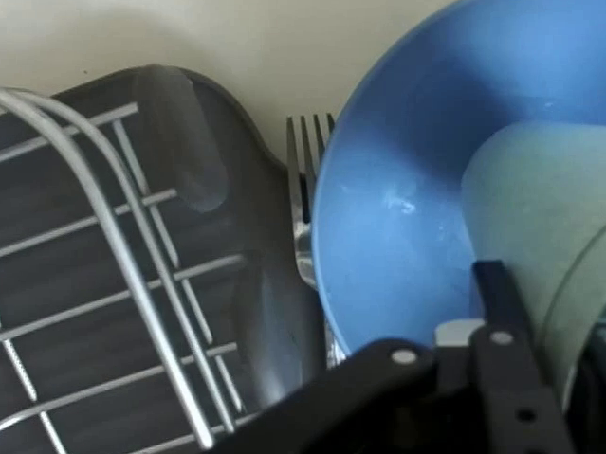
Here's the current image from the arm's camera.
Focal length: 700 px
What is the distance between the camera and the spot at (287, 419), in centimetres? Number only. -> 10.4
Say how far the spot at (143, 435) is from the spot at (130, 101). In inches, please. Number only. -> 5.1
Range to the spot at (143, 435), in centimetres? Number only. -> 28.2
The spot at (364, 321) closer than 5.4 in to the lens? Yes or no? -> no
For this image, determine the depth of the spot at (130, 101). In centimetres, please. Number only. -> 25.3
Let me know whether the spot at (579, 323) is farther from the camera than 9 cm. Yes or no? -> yes
